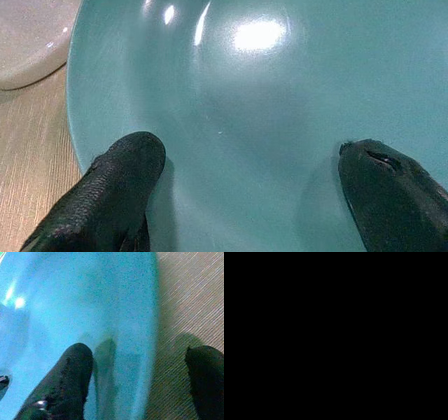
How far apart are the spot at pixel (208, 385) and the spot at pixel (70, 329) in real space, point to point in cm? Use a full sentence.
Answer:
The distance of the spot at pixel (208, 385) from the spot at pixel (70, 329) is about 9.0 centimetres.
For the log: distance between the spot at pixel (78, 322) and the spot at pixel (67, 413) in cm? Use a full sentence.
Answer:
The direct distance between the spot at pixel (78, 322) and the spot at pixel (67, 413) works out to 7.6 centimetres.
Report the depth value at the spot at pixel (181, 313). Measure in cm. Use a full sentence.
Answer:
The estimated depth of the spot at pixel (181, 313) from the camera is 11.1 centimetres.
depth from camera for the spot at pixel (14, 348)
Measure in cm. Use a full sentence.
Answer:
From where the picture was taken, the spot at pixel (14, 348) is about 18.7 centimetres away.
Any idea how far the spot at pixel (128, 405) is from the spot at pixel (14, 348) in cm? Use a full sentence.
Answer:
The actual distance between the spot at pixel (128, 405) and the spot at pixel (14, 348) is close to 15.5 centimetres.
